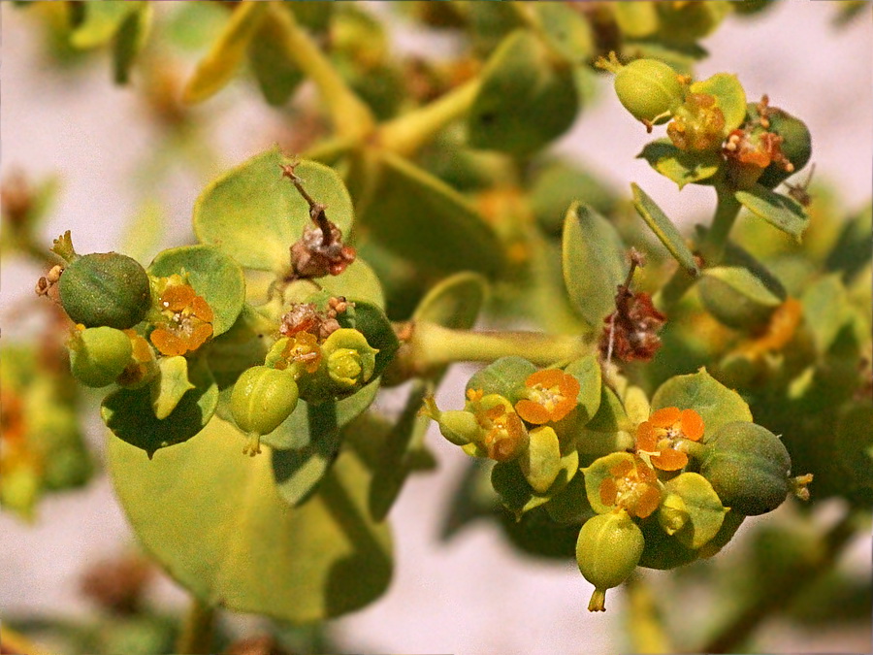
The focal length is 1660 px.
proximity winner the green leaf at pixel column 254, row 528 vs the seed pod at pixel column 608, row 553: The seed pod
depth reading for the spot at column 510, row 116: 117 mm
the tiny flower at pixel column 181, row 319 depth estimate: 77 mm
